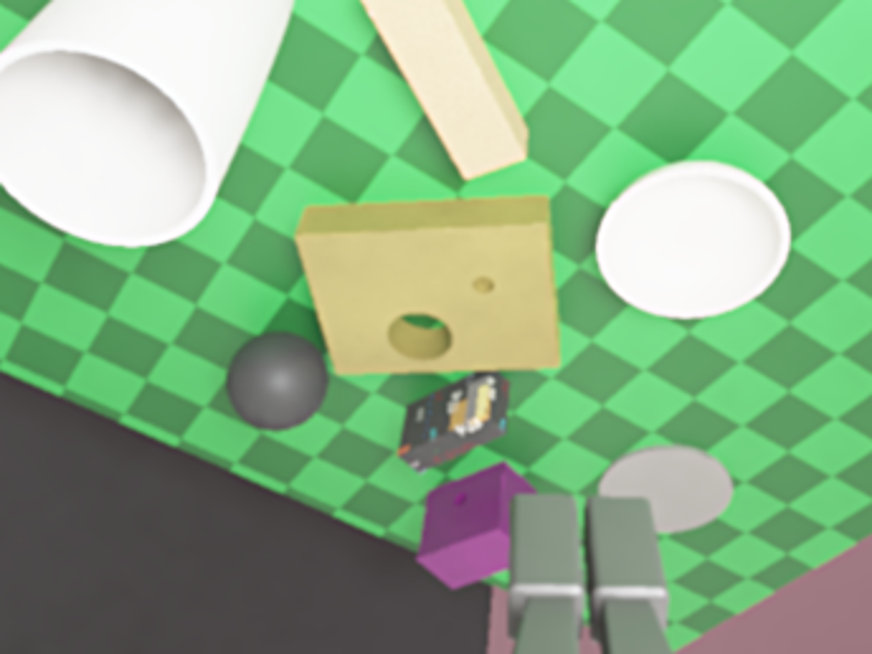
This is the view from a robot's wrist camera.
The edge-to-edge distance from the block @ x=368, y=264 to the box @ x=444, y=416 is 1.9cm.
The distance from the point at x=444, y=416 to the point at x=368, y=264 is 11.5cm.
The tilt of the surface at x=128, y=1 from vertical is 1 deg.
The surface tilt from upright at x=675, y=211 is 90 deg.
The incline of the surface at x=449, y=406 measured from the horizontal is 90 deg.
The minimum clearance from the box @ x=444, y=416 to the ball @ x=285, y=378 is 5.2cm.
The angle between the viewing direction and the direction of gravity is 43 deg.
